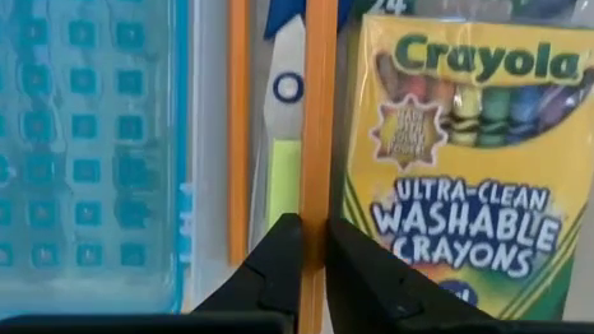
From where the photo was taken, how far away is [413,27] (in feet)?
0.382

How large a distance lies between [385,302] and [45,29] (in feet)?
0.496

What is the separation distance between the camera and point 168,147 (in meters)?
0.154

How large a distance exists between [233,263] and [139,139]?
5.9cm

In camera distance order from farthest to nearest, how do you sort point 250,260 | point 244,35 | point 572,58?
point 244,35, point 572,58, point 250,260

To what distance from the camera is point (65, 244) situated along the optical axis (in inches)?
6.19

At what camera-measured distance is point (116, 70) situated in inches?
5.88

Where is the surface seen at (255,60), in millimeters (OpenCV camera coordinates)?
(-15, -38, 146)

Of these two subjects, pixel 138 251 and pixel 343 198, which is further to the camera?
pixel 138 251

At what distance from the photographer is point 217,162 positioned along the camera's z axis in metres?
0.150

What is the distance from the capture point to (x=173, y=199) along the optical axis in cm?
15.7

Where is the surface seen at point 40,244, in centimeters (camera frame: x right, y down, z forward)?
(-10.1, 3.0, 15.6)

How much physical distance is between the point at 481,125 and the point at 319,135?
0.048 m

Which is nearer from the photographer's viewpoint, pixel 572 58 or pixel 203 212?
pixel 572 58

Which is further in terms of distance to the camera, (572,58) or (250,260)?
(572,58)

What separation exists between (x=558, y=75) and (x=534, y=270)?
0.057 m

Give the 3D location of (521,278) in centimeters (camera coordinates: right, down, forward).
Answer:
(6.8, 3.4, 12.7)

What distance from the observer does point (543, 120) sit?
11.9 centimetres

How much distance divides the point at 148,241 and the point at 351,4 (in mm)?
115

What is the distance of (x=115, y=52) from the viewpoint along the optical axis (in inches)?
5.84

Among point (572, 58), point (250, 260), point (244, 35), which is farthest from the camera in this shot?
point (244, 35)

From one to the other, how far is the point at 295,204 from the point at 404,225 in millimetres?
37

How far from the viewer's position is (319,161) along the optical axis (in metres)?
0.107
